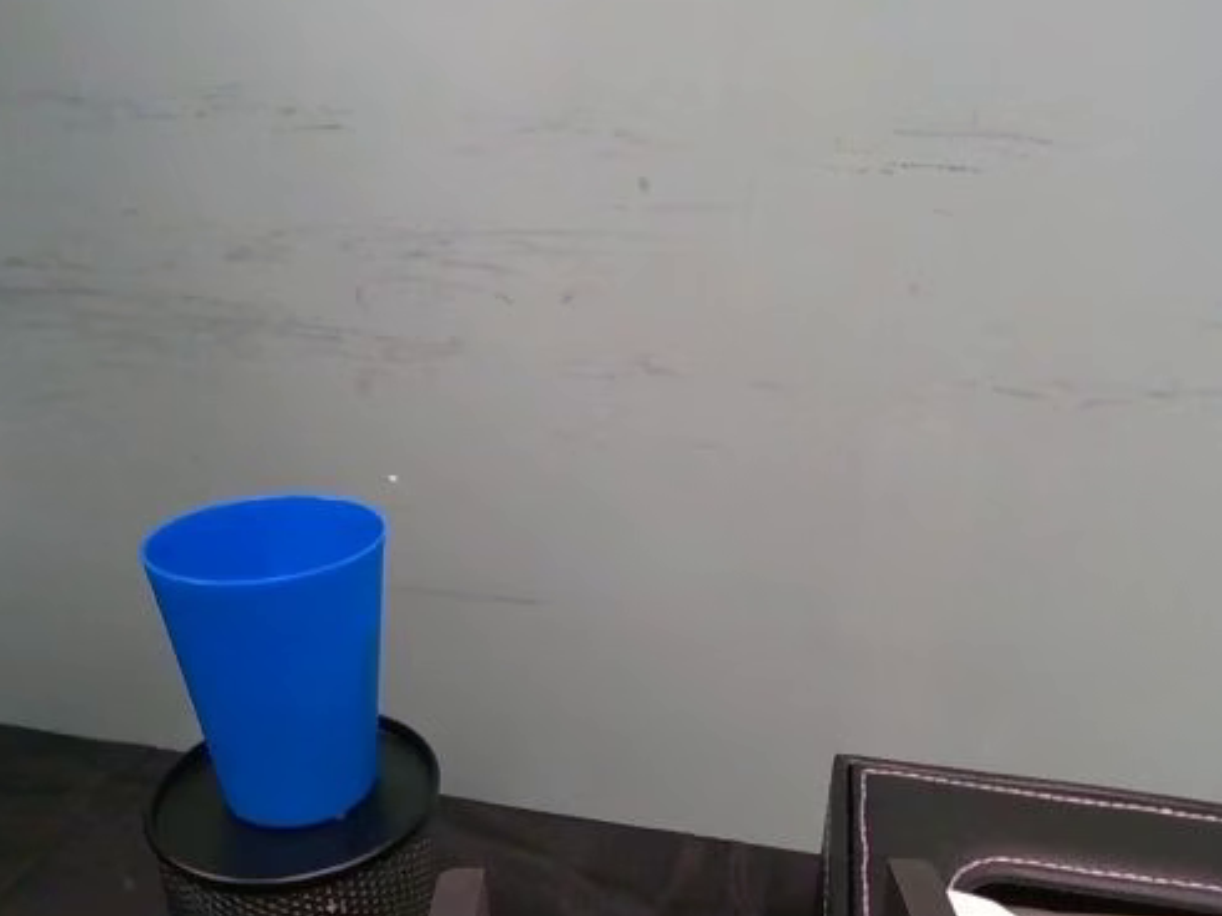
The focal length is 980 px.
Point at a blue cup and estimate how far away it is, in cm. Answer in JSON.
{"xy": [270, 586], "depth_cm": 23.7}
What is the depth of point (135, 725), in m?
0.880
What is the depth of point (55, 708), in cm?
89.0
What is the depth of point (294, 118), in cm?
63.1
